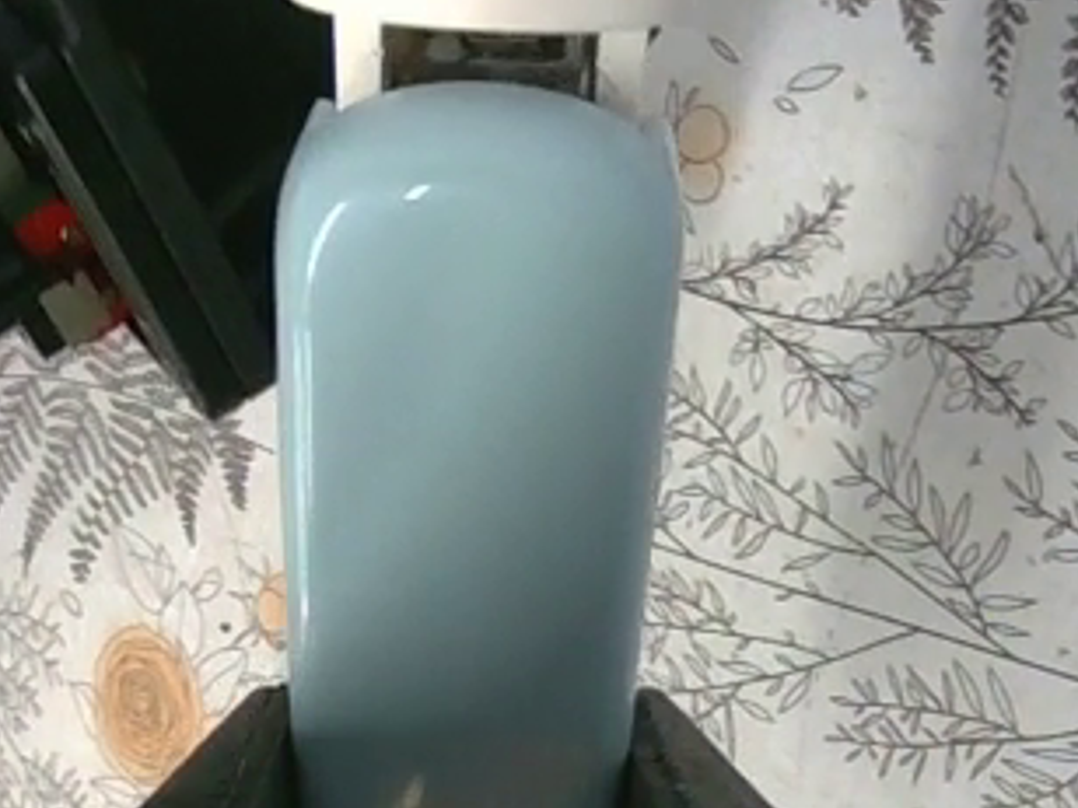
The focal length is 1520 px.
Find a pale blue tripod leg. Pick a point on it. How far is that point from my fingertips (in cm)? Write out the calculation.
Where the fingertips would meet: pixel (461, 717), depth ~ 14.9 cm
Pale blue tripod leg: pixel (481, 201), depth ~ 9.9 cm
Forward = object depth - fingertip depth = 9.9 - 14.9 = -5.0 cm
Right of the fingertips ~ 0.2 cm
Down from the fingertips ~ -4.0 cm
Straight-line distance = sqrt(forward**2 + right**2 + down**2) = sqrt((-5.0)**2 + 0.2**2 + (-4.0)**2) = 6.4 cm
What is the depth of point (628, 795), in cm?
12.7
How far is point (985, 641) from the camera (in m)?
0.233
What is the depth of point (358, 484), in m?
0.109
